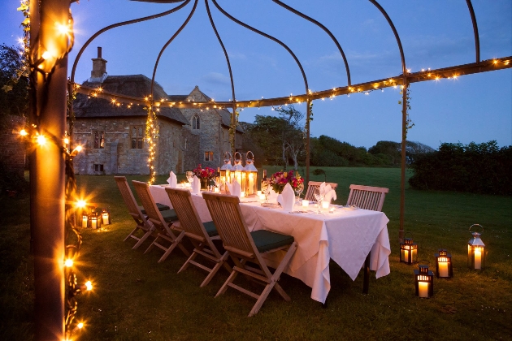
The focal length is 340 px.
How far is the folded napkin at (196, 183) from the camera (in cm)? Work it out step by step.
Edge pixels: (195, 175), (195, 194)
Actual span ≈ 29.8 cm
Apparent span = 194 − 175 = 19 px
Distance from the camera = focal length × actual span / apparent span = 340 × 29.8 / 19 = 533.3 cm
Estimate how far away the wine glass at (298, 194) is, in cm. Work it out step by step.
Edge pixels: (300, 184), (297, 204)
Actual span ≈ 26.1 cm
Apparent span = √((300 − 297)² + (204 − 184)²) = 20 px
Distance from the camera = focal length × actual span / apparent span = 340 × 26.1 / 20 = 443.7 cm
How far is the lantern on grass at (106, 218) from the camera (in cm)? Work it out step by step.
Edge pixels: (105, 208), (106, 225)
Actual span ≈ 33.6 cm
Apparent span = √((106 − 105)² + (225 − 208)²) = 17 px
Distance from the camera = focal length × actual span / apparent span = 340 × 33.6 / 17 = 672.0 cm
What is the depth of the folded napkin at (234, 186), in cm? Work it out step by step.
Edge pixels: (232, 178), (239, 197)
Actual span ≈ 28.6 cm
Apparent span = √((239 − 232)² + (197 − 178)²) = 20 px
Distance from the camera = focal length × actual span / apparent span = 340 × 28.6 / 20 = 486.2 cm
